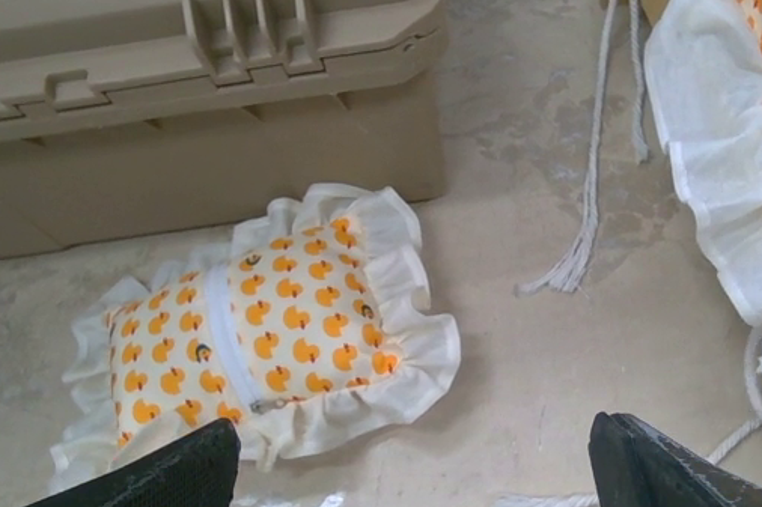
<question>Is the white ruffle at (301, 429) to the left of the tool center point of the end effector?
(A) No (B) Yes</question>
<answer>(B)</answer>
<question>in the photo, does the pillow at (279, 339) have to go down or up to get to the white ruffle?
(A) down (B) up</question>
<answer>(A)</answer>
<question>Moving forward 0.3 m, would the gripper's fingertips go farther than the white ruffle?
(A) Yes (B) No</question>
<answer>(A)</answer>
<question>Looking at this image, would you say the gripper sits to the right of the pillow at (279, 339)?
(A) Yes (B) No</question>
<answer>(A)</answer>
<question>fingertips past the pillow at (279, 339) after moving the gripper 0.1 m forward?
(A) Yes (B) No</question>
<answer>(B)</answer>
